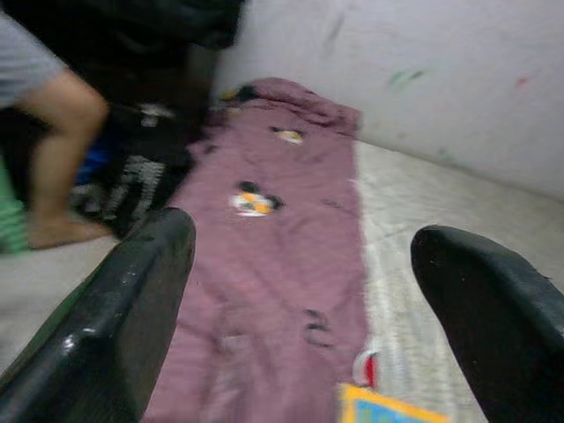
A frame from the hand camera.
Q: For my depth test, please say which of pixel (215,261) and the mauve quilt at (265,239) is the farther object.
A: the mauve quilt at (265,239)
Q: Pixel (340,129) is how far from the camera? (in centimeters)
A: 132.3 cm
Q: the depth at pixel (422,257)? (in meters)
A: 0.098 m
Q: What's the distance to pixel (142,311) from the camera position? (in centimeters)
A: 6.7 cm
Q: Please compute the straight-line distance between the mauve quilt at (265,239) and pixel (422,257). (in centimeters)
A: 60.6 cm
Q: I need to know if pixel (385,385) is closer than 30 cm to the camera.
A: no
